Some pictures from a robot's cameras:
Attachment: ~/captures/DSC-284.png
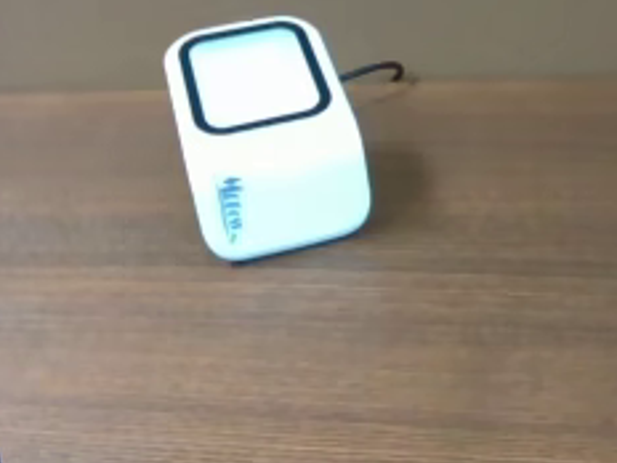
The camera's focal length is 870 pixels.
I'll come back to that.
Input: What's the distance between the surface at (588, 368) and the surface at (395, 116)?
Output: 270 mm
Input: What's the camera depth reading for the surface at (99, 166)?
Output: 574 mm
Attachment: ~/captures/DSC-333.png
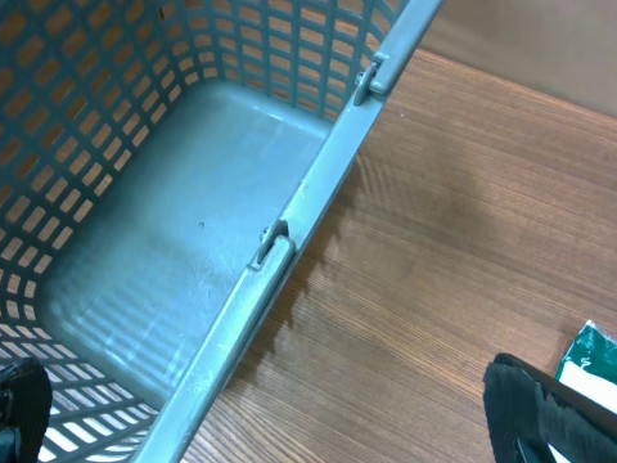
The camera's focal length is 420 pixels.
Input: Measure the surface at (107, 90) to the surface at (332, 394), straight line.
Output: 379 mm
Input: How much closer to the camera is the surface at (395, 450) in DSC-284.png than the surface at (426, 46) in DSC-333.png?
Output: 249 mm
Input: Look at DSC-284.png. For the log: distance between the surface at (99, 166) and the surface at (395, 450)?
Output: 320 mm
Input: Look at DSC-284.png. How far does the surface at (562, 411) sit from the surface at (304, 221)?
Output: 170 mm
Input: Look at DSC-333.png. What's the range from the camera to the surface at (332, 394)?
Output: 425 mm
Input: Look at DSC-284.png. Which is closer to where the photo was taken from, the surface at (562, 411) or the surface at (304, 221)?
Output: the surface at (562, 411)
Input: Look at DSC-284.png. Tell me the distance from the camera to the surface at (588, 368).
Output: 349 mm
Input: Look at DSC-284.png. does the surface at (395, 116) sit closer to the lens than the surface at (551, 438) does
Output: nope
